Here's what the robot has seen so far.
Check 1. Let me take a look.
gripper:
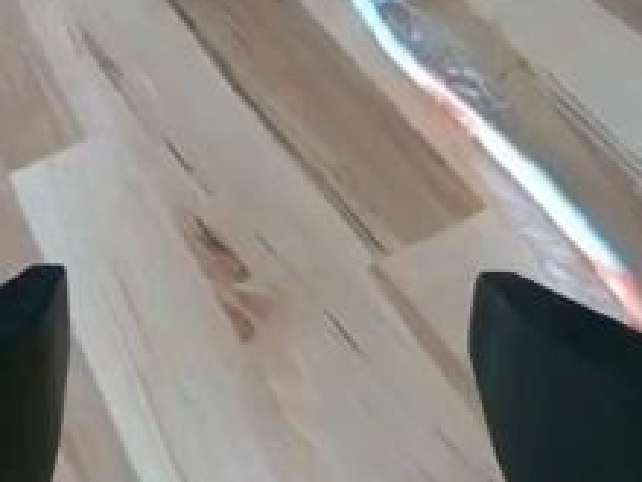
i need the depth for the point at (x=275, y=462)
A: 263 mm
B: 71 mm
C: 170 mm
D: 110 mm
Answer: A
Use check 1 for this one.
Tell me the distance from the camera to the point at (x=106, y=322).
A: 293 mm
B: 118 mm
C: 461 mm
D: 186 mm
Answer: A
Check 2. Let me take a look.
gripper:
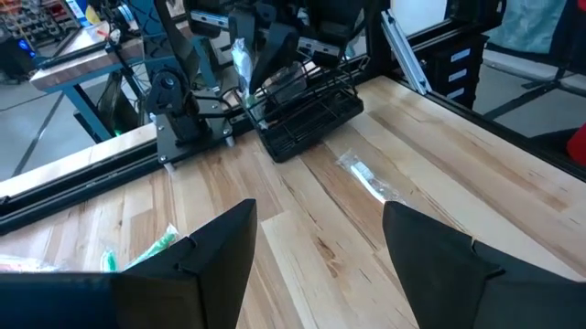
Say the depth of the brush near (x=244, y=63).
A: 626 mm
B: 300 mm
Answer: B
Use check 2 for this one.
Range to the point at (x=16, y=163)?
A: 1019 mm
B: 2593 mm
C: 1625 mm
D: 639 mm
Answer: B
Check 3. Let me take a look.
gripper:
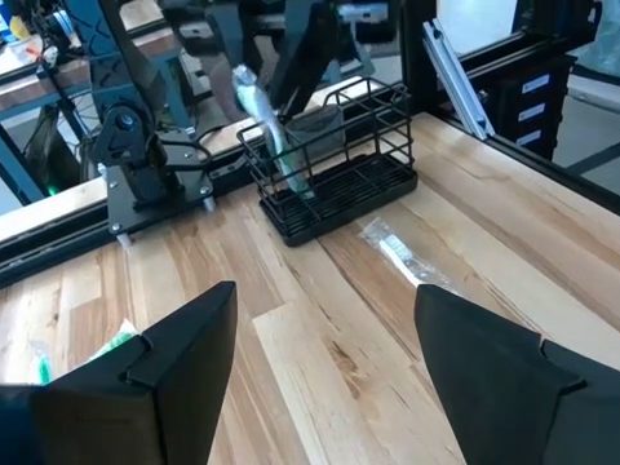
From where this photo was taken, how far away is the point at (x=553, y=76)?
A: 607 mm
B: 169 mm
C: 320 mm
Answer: A
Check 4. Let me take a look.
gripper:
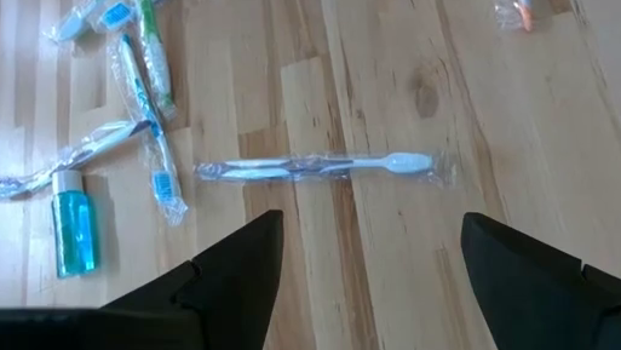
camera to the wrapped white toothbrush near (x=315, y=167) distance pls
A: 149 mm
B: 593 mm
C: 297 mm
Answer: C
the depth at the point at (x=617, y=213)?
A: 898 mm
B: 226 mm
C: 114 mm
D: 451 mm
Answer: B
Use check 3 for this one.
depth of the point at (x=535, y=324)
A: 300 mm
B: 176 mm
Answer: A
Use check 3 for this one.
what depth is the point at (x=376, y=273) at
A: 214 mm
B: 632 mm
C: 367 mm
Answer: C
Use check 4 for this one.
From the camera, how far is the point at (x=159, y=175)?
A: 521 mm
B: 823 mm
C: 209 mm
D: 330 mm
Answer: D
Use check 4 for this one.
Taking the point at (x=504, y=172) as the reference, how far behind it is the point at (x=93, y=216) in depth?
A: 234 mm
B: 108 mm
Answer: B
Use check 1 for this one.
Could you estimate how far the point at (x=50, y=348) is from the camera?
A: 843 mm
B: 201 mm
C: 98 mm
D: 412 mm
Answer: C
